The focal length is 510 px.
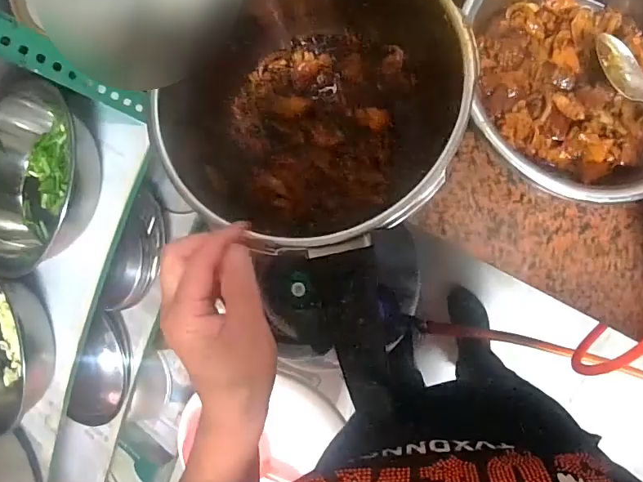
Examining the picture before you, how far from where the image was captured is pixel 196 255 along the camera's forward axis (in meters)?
0.311

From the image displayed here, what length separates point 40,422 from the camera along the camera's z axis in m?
0.737

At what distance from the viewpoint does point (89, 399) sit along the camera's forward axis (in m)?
0.904

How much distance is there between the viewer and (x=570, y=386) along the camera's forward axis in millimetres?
1272

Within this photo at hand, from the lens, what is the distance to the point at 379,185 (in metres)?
0.498

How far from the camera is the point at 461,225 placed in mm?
494
